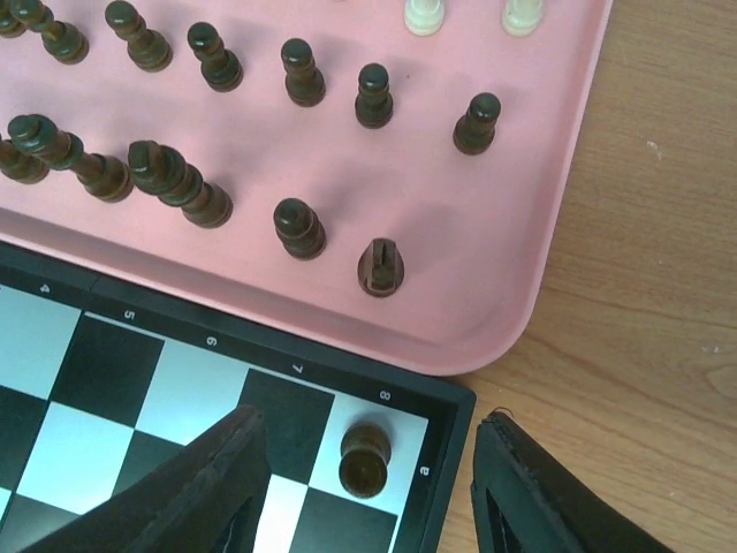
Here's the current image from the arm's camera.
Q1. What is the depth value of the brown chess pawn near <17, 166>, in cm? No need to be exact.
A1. 17

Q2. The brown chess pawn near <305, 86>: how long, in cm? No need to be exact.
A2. 3

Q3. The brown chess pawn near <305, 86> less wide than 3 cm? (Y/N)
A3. Y

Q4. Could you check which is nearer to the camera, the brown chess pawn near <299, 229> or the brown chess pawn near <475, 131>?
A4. brown chess pawn near <299, 229>

